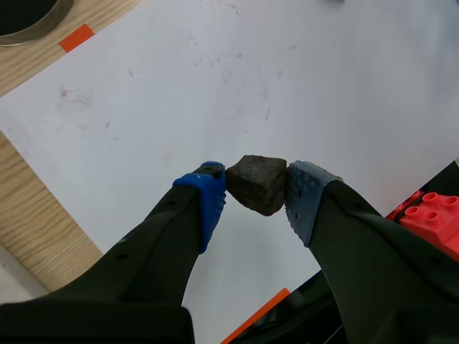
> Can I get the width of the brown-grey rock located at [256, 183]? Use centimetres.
2.7 cm
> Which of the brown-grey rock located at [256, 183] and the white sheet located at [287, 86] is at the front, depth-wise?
the brown-grey rock
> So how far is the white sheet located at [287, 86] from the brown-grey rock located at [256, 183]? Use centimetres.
9.7 cm
